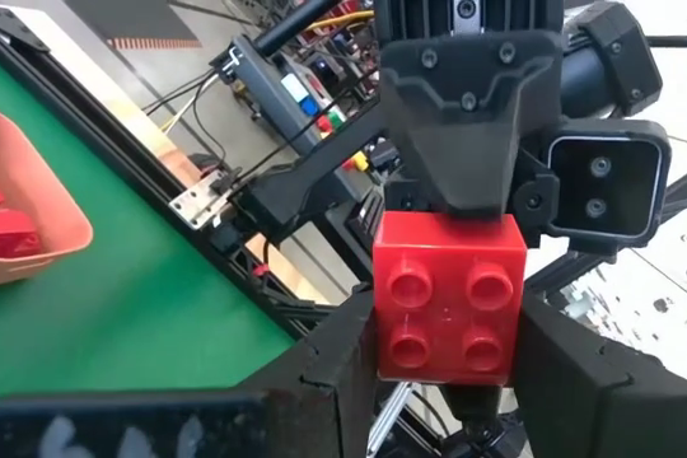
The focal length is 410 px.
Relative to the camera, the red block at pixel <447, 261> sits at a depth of 3.4 inches.
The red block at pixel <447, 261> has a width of 1.2 inches.
